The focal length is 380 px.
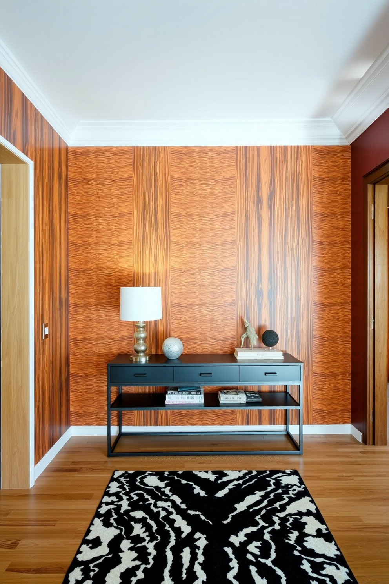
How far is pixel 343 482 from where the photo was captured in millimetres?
2576

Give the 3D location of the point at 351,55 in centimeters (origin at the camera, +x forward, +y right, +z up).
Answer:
(236, 97, 147)

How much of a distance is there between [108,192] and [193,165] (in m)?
0.81

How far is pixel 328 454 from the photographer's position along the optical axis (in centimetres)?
301

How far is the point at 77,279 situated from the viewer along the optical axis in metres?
3.45

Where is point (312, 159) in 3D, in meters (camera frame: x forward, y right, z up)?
(3.43, 1.06, 1.19)

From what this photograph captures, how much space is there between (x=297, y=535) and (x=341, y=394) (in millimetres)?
1672

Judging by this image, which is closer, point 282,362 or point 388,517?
point 388,517

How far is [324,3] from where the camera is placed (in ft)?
6.29

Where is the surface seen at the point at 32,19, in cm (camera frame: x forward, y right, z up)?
(201, -86, 144)

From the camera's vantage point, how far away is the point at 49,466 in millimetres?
2855

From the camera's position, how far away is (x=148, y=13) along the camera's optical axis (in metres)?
1.97

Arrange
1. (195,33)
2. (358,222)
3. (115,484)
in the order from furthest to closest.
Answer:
(358,222), (115,484), (195,33)

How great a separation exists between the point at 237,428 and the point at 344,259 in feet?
5.93

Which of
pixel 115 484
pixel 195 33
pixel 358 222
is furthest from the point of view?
pixel 358 222

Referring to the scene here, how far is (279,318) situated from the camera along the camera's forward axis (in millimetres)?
3438

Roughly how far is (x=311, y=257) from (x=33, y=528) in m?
2.87

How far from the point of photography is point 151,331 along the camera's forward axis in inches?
135

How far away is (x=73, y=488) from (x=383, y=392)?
2477mm

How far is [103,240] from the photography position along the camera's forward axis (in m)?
3.44

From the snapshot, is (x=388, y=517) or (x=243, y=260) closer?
(x=388, y=517)

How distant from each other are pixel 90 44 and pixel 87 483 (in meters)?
2.78
